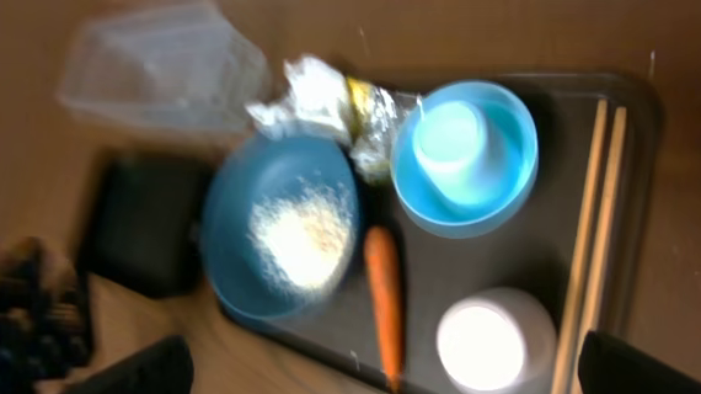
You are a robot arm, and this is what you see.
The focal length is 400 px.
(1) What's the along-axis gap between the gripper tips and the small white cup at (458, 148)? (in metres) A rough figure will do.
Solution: Roughly 0.20 metres ahead of the tips.
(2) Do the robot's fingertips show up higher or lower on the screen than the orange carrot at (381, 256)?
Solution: The robot's fingertips are lower in the shot.
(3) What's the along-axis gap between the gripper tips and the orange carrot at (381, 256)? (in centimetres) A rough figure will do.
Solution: 24 centimetres or so.
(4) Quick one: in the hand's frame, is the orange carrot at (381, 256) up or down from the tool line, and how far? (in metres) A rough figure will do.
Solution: It's 0.11 metres down.
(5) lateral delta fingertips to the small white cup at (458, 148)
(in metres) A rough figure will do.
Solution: Maybe 0.06 metres right.
